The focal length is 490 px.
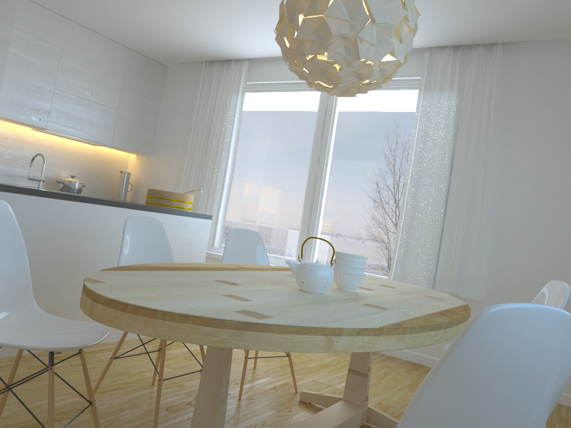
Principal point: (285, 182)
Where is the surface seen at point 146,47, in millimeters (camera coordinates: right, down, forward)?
(-1575, -1532, 5588)

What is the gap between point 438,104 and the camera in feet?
13.9

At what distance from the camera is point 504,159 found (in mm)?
3979

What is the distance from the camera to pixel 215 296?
4.78ft

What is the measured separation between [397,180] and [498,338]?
3.80 meters

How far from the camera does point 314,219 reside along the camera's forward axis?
486 cm

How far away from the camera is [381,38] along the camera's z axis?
6.64 ft

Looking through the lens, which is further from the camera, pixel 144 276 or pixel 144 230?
pixel 144 230

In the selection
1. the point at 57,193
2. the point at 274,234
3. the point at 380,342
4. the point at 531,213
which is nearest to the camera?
the point at 380,342

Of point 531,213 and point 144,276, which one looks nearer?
point 144,276

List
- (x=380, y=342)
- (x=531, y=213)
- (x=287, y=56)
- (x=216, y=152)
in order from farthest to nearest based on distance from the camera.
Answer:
(x=216, y=152), (x=531, y=213), (x=287, y=56), (x=380, y=342)

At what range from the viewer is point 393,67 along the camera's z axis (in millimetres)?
2156

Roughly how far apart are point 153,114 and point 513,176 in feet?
13.6

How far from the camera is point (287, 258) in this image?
498cm

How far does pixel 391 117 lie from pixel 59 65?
3.35 m

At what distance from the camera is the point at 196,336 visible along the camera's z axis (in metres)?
1.16

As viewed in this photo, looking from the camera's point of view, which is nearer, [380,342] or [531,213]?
[380,342]

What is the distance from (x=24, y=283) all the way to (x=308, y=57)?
1.46 metres

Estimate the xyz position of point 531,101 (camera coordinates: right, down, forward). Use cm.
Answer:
(196, -65, 394)

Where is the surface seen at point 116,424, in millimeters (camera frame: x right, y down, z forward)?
(-734, 1050, 2140)

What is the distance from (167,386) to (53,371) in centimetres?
119

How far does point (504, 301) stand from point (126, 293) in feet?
11.0

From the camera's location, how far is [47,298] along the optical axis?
2.94 m
